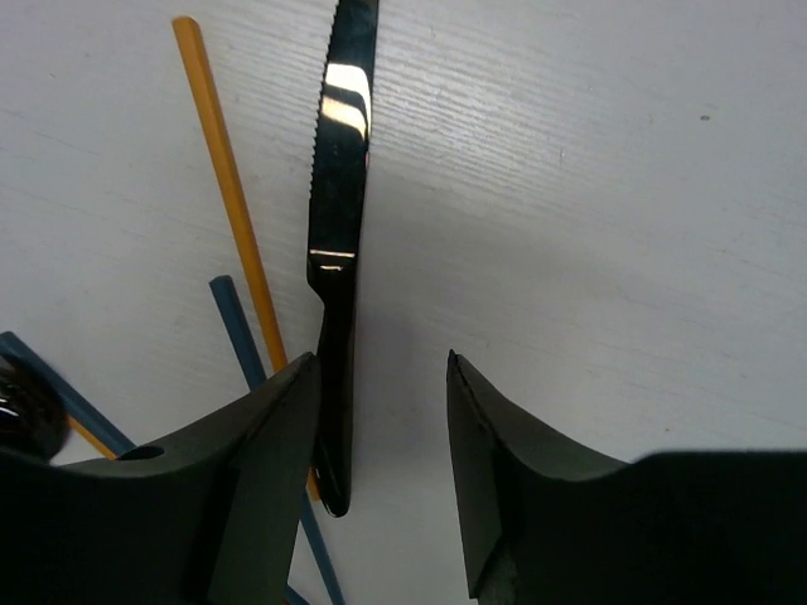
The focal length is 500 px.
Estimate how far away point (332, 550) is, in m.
0.224
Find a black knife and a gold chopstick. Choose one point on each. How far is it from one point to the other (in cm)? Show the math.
Black knife: at (342, 203), depth ≈ 17.9 cm
Gold chopstick: at (228, 177), depth ≈ 17.5 cm
Difference across the image ≈ 4.1 cm
Depth difference = 17.9 - 17.5 = 0.4 cm
Distance = √(difference across the image² + depth difference²) = √(4.1² + 0.4²) = 4.1 cm
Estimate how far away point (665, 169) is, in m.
0.180
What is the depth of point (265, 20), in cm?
16.2
